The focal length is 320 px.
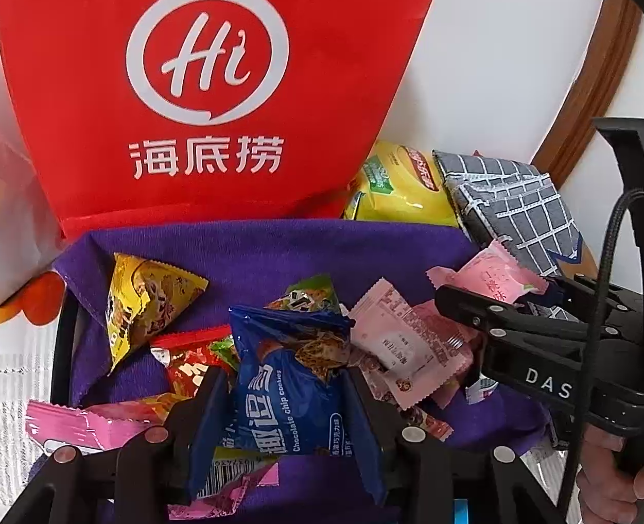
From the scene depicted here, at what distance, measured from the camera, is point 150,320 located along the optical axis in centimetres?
15.4

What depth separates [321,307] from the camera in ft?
0.569

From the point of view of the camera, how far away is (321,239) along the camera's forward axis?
0.245 meters

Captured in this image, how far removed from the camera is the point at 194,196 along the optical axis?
19.8 cm

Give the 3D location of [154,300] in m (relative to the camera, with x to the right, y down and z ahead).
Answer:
(-0.088, 0.019, 0.149)

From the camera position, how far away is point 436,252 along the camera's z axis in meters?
0.279

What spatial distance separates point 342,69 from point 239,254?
147 millimetres

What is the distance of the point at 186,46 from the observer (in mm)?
120

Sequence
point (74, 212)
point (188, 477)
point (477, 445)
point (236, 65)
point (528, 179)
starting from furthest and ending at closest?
point (528, 179) > point (477, 445) > point (74, 212) > point (236, 65) > point (188, 477)

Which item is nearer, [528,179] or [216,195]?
[216,195]

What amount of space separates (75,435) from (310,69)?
0.669ft

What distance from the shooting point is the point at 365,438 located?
7.8 cm

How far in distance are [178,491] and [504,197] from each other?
0.416 meters

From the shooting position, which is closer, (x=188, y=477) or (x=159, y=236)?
(x=188, y=477)

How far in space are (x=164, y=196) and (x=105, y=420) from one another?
15.1 cm

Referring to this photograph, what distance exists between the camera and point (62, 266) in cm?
15.7

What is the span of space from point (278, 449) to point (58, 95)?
0.199 meters

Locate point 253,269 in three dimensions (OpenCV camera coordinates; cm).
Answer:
(-5.1, 0.5, 23.2)

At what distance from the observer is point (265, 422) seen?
9.6 centimetres

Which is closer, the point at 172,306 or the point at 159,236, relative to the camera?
the point at 172,306

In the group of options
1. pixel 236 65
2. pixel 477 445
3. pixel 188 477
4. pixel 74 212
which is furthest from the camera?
pixel 477 445

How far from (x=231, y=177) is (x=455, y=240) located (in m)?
0.207

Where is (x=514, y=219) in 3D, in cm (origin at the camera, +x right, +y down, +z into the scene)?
(24.2, -5.9, 34.3)
